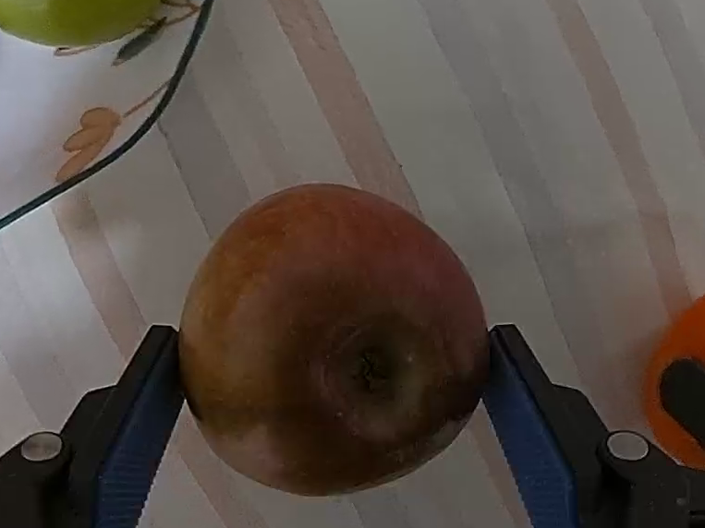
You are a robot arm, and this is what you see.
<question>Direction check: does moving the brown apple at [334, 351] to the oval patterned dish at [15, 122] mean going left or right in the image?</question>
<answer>left</answer>
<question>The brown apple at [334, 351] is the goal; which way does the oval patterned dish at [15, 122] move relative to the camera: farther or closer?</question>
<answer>closer</answer>
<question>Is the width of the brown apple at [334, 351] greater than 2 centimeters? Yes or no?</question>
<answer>yes</answer>
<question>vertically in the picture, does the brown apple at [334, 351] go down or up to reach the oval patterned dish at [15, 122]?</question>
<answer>up</answer>
